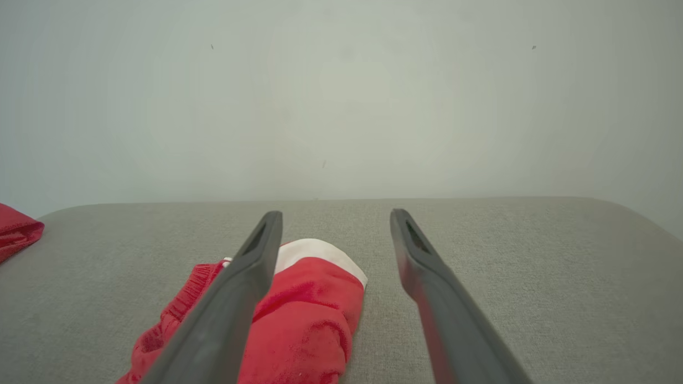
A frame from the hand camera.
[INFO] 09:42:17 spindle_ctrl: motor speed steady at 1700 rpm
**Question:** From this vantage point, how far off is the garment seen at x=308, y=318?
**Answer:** approx. 17.4 cm

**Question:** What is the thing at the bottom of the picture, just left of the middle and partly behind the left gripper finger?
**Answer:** It looks like a crumpled piece of red fabric with a white band, possibly a garment.

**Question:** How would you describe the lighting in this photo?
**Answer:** The lighting is soft and diffuse, with no harsh shadows.

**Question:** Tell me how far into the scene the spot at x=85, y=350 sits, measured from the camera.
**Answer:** approx. 22.1 cm

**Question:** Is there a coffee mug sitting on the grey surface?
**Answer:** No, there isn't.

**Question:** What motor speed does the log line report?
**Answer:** The log line reports a motor speed of 1700 rpm.

